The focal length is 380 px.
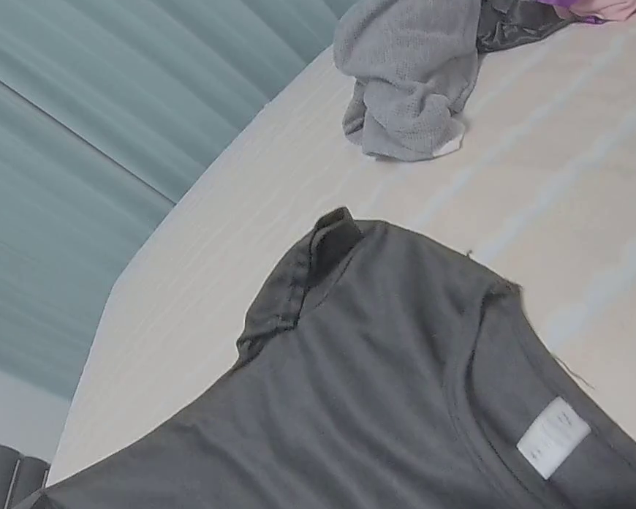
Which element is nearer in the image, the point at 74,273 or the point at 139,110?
the point at 139,110

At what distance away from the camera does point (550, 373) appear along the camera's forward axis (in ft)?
0.522

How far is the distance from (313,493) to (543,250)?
205mm

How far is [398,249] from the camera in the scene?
28.4 centimetres

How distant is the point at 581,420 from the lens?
13.6 cm

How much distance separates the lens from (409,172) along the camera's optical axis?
14.09 inches

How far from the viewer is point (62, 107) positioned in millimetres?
1324

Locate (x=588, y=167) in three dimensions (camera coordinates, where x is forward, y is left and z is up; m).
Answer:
(0.220, -0.174, 0.065)

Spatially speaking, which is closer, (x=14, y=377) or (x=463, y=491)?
(x=463, y=491)

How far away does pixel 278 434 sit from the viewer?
25.8 cm

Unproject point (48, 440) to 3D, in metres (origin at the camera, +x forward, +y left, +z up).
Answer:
(1.883, 1.733, -1.075)

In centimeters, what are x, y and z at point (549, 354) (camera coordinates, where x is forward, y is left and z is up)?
(16.6, -11.6, -4.5)

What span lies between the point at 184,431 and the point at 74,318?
6.245 ft

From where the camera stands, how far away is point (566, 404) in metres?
0.145

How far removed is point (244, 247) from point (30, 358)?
2237 millimetres

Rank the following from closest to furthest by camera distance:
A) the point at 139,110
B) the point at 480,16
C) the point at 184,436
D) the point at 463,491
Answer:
the point at 463,491, the point at 184,436, the point at 480,16, the point at 139,110

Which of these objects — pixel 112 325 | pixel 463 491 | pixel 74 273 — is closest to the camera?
pixel 463 491

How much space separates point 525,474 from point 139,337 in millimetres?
722

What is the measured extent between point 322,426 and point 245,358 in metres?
0.134

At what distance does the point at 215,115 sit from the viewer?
1473 millimetres

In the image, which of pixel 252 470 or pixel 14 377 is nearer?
pixel 252 470

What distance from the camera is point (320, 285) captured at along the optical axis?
32.4cm

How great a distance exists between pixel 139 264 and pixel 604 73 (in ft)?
4.110
